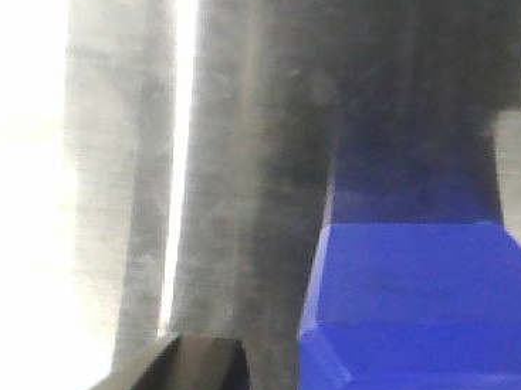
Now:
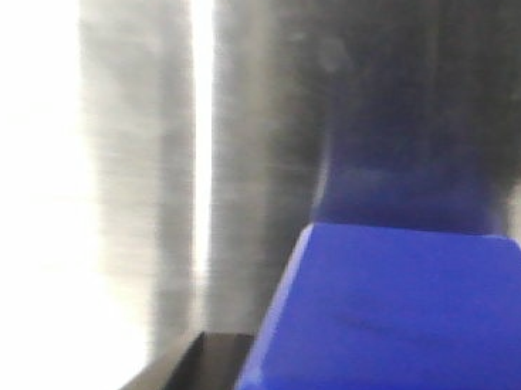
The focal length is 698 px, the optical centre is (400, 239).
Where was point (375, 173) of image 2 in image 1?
[356, 197]
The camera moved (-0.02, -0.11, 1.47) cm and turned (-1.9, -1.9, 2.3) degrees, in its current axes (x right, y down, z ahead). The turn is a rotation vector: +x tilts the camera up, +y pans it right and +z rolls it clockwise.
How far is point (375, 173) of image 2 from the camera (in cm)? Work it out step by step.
In image 1: (356, 197)
Lens distortion: small
With the camera's turn undone = (356, 197) rotated by (1.9, 1.9, -2.3) degrees = (377, 175)
Shift in x = 377 − 375 = 2 px, too small to triangulate
Estimated depth ≈ 15.0 cm
